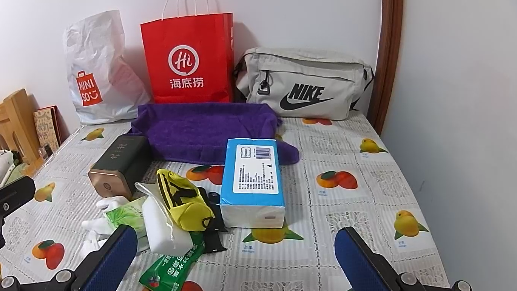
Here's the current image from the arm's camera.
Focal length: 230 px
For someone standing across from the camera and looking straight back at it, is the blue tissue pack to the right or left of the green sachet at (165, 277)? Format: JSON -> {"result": "left"}
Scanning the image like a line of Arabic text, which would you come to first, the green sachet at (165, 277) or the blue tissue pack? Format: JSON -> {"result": "the blue tissue pack"}
